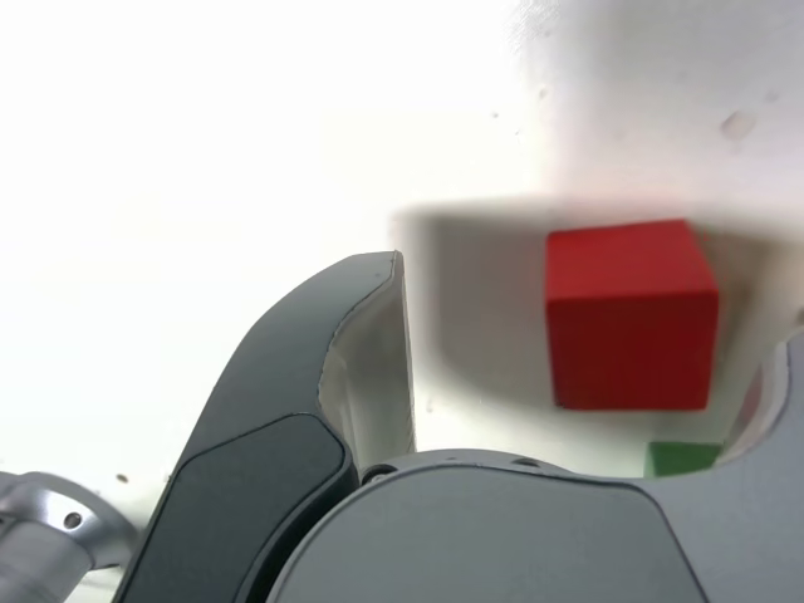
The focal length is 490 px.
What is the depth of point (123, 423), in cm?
29.2
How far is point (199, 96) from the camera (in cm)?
16.2
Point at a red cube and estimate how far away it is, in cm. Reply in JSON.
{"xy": [632, 289], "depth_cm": 12.3}
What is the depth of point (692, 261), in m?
0.126
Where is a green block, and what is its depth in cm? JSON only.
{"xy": [668, 457], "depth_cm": 18.7}
